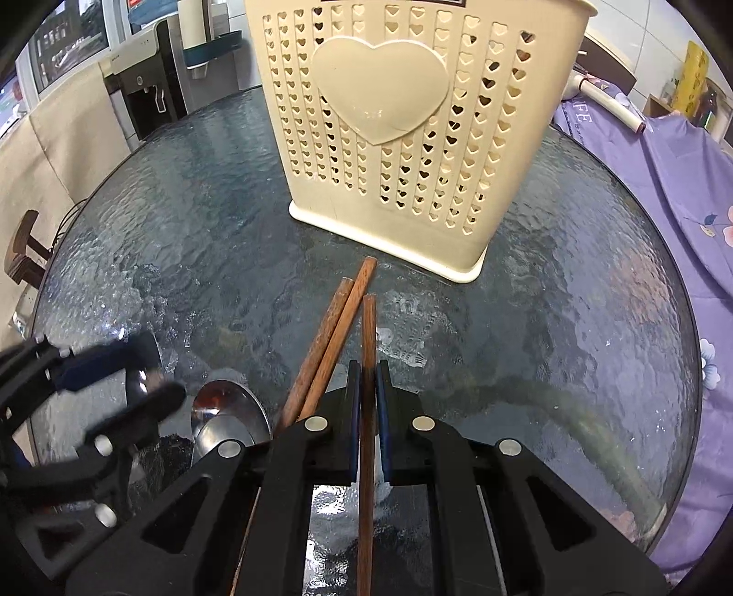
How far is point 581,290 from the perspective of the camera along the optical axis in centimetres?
16.1

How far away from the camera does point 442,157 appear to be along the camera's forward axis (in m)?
0.103

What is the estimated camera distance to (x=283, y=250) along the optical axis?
0.569 feet

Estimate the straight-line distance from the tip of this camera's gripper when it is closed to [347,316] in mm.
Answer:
30

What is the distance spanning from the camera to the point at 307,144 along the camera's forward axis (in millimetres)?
131

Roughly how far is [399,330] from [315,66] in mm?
133

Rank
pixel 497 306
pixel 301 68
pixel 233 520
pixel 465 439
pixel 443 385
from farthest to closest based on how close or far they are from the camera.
pixel 497 306
pixel 443 385
pixel 301 68
pixel 465 439
pixel 233 520

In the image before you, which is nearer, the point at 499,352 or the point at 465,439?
the point at 465,439

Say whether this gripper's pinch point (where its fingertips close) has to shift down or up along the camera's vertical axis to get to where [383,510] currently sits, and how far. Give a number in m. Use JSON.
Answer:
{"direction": "down", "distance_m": 0.059}

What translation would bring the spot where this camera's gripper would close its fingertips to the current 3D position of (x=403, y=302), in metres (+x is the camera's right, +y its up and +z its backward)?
(0.020, 0.033, -0.025)

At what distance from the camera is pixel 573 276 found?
0.167 meters

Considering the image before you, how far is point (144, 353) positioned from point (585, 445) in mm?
234

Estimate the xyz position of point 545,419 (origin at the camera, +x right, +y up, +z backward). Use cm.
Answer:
(9.6, -6.6, -11.8)

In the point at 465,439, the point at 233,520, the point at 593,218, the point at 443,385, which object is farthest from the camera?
the point at 593,218

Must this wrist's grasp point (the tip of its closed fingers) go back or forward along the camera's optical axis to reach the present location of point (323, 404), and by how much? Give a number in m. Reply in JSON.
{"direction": "back", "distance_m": 0.038}

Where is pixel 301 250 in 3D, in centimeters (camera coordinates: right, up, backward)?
(-4.1, 2.9, -17.3)

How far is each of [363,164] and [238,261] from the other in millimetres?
101

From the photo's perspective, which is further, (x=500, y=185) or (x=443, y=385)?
(x=443, y=385)

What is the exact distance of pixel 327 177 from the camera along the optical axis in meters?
0.146

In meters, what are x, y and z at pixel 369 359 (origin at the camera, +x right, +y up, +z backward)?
(0.002, -0.029, -0.129)

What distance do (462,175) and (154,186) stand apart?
0.305 metres

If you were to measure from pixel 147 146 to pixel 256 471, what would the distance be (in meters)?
0.475

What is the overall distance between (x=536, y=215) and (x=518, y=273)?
0.247 feet

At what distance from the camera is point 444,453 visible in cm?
6.5

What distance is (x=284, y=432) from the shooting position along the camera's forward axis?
0.241ft

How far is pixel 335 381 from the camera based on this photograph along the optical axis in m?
0.132

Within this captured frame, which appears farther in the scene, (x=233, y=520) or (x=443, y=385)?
(x=443, y=385)
